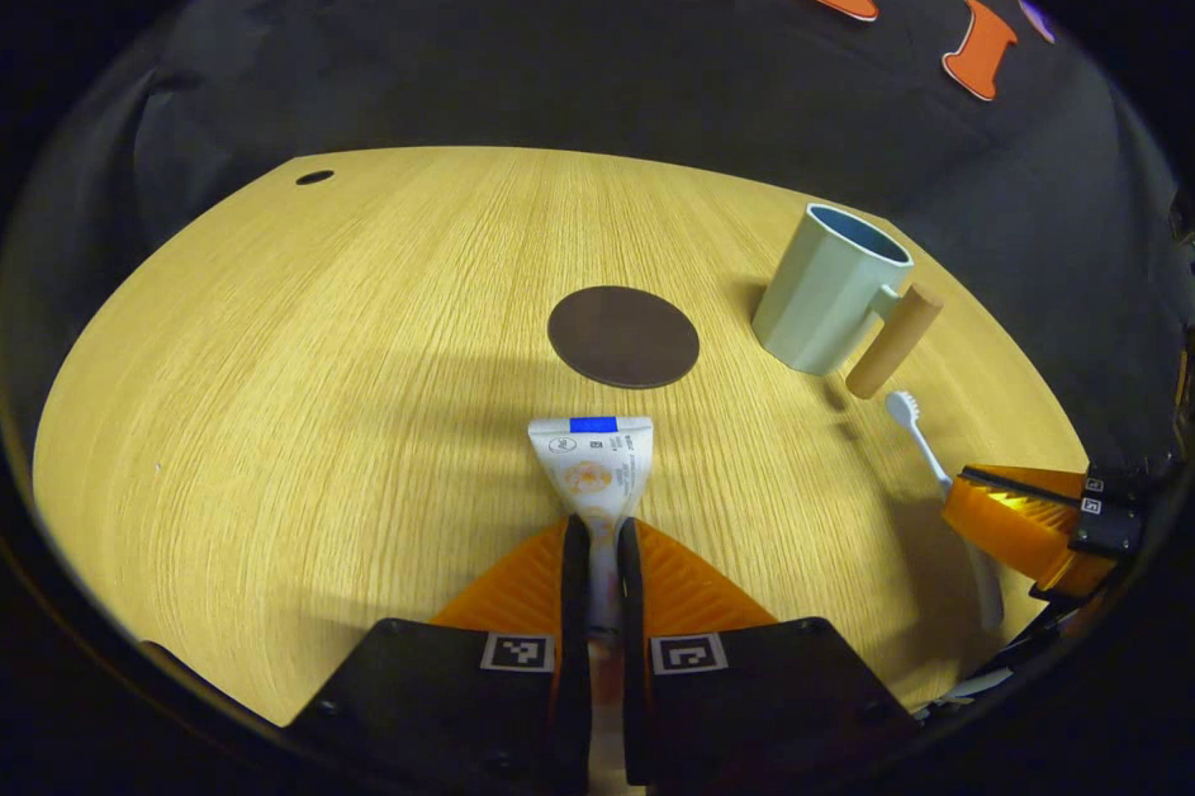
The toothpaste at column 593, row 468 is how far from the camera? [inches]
5.2in.
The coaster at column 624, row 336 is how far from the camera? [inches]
9.1in.
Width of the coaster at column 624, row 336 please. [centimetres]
8.9cm.
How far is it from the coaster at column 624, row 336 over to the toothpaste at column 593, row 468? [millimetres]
115mm.
